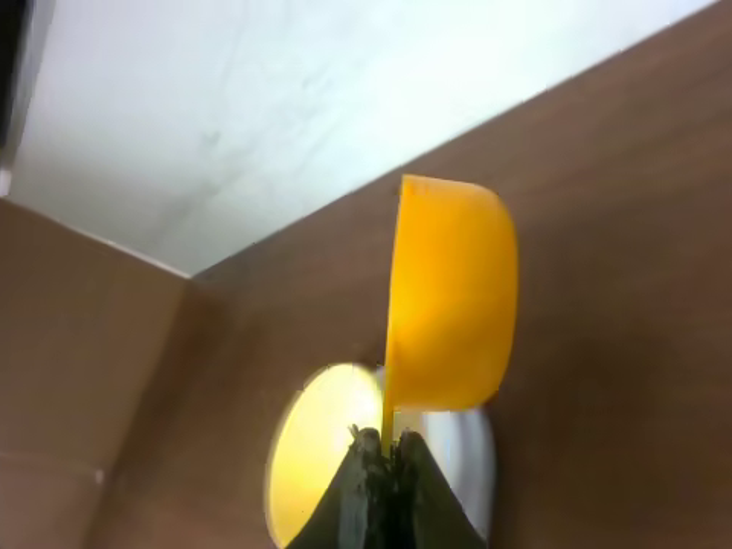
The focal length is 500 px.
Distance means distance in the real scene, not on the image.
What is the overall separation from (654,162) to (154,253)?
945 millimetres

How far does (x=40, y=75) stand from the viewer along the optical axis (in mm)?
602

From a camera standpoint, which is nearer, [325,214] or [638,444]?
[638,444]

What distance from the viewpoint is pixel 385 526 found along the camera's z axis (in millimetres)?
75

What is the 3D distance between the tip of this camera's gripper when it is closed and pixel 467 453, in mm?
221

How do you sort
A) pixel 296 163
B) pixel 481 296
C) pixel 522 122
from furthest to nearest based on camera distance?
pixel 296 163, pixel 522 122, pixel 481 296

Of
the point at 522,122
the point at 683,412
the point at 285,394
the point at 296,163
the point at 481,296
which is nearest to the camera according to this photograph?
the point at 481,296

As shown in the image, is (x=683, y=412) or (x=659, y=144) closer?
(x=683, y=412)

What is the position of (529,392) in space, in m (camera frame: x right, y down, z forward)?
(0.107, 0.077, 0.314)

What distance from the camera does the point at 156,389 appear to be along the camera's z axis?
94.5 cm

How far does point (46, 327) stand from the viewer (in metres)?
0.93

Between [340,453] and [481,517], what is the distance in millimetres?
123

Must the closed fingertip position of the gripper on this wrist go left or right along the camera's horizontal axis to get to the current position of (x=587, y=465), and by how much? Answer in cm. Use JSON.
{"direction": "right", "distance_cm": 11.7}

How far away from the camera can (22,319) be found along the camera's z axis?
35.96 inches

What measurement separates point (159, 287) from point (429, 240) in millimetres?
1066

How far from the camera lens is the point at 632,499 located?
241 millimetres

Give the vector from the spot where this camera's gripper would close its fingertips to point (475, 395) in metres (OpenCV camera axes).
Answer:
(0.017, -0.009, 0.007)

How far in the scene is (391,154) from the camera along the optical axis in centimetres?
57.0

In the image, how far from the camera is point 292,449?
36.0 centimetres

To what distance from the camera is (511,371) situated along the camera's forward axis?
1.095 feet

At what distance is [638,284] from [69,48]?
0.60m

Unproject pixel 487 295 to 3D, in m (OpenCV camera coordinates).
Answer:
(0.025, 0.004, 0.099)

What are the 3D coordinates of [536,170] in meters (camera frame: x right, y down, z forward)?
(0.141, -0.086, 0.401)

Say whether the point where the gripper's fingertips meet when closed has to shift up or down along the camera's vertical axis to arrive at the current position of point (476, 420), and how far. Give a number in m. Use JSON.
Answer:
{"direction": "down", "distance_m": 0.058}

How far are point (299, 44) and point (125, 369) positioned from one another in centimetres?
77.3

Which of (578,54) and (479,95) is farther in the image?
(479,95)

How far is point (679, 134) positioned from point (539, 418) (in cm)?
20.6
